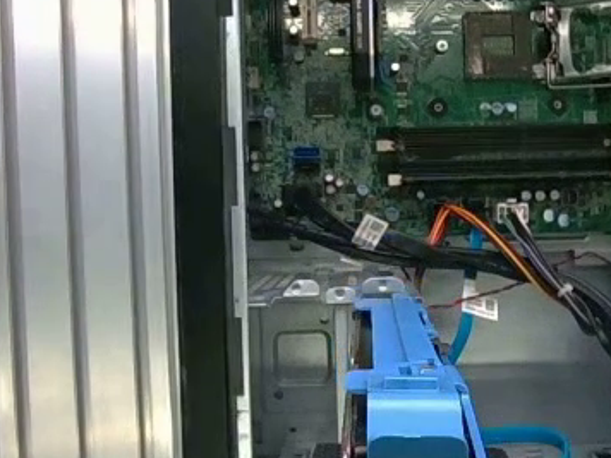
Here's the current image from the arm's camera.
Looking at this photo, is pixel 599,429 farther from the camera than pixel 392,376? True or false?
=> True
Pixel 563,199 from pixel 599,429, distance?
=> Around 15.6 cm
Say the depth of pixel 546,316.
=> Around 43.5 cm
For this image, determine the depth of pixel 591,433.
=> Around 43.3 cm
